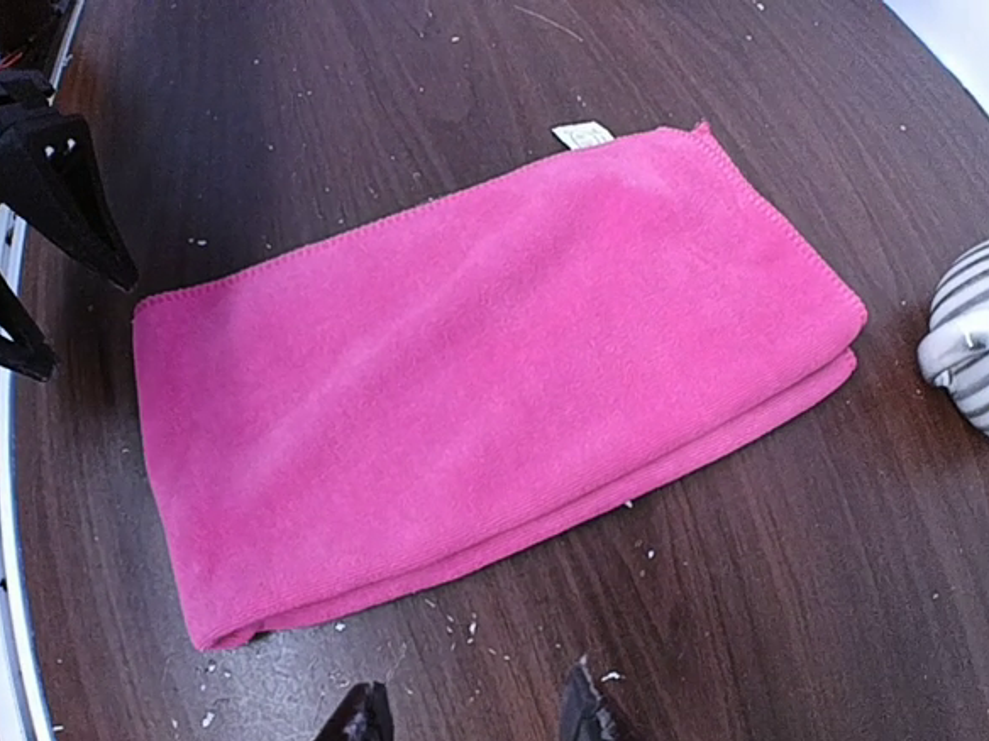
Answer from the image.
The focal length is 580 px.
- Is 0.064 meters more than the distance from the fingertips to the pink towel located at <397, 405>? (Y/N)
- N
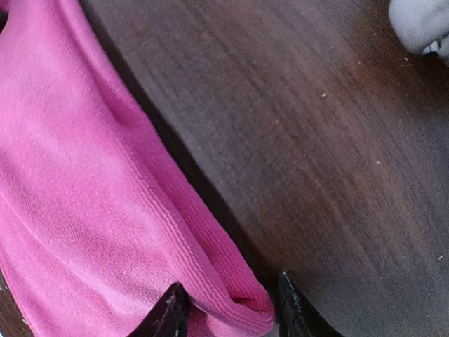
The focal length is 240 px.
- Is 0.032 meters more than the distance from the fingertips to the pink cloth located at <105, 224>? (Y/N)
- N
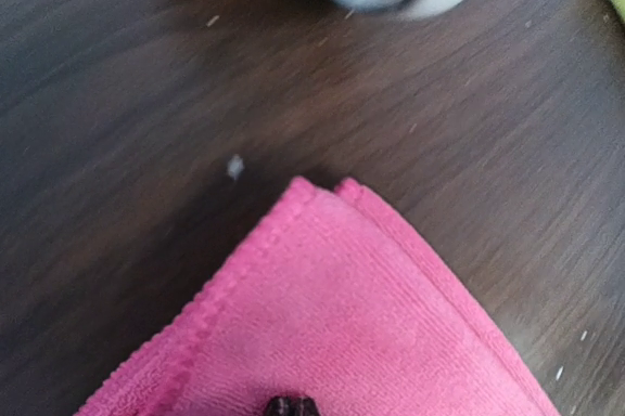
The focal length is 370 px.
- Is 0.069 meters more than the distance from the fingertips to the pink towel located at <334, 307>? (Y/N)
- Y
